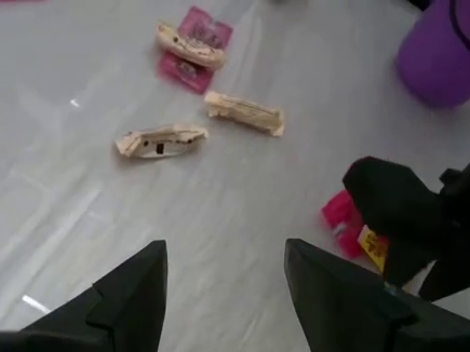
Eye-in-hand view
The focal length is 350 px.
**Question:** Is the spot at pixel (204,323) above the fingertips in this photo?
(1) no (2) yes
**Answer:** (1)

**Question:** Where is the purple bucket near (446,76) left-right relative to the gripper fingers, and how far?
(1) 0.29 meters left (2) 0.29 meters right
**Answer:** (2)

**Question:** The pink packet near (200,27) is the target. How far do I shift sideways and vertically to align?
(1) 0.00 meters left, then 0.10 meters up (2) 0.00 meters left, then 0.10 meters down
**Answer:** (1)

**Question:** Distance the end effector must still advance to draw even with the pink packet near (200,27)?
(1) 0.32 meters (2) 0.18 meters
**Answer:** (1)

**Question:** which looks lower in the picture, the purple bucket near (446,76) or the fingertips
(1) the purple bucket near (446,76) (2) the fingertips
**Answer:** (2)

